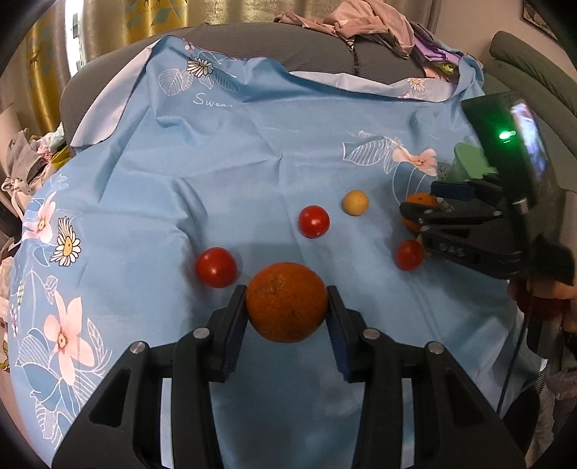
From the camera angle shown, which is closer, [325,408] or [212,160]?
[325,408]

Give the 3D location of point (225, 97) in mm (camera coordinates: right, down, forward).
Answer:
(-133, -292, 387)

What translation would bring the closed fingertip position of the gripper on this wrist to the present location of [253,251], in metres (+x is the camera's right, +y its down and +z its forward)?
(-0.031, -0.021, 0.060)

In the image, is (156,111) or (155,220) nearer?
(155,220)

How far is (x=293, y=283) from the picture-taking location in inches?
3.84

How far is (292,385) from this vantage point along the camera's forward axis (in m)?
0.127

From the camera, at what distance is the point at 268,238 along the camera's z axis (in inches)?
7.88

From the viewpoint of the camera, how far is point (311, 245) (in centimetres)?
20.0

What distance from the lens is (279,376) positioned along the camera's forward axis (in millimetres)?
130

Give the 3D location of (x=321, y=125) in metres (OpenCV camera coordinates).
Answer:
(0.055, -0.189, 0.342)

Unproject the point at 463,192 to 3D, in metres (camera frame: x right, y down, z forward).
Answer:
(0.171, -0.042, 0.164)

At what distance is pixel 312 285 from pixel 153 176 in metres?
0.193

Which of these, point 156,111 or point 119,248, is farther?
point 156,111

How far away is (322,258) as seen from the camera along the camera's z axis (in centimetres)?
19.3

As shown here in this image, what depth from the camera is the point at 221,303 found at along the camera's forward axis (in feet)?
0.519

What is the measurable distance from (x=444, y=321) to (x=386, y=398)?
165 mm

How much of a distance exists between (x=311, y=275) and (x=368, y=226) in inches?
5.44

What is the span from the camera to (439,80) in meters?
0.434

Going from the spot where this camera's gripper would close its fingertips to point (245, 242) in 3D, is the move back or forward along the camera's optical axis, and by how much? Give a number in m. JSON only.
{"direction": "forward", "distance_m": 0.065}

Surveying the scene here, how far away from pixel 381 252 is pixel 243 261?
0.128m

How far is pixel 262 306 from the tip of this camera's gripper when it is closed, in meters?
0.039

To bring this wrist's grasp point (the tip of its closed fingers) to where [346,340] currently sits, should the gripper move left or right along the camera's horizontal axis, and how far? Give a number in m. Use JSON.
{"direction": "right", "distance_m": 0.021}

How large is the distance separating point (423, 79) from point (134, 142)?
0.721 m

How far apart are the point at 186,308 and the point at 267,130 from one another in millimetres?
279

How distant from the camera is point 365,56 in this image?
1.408ft

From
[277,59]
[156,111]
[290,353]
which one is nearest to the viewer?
[290,353]

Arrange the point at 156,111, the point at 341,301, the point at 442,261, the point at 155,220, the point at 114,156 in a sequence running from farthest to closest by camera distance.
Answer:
the point at 156,111 → the point at 114,156 → the point at 442,261 → the point at 155,220 → the point at 341,301
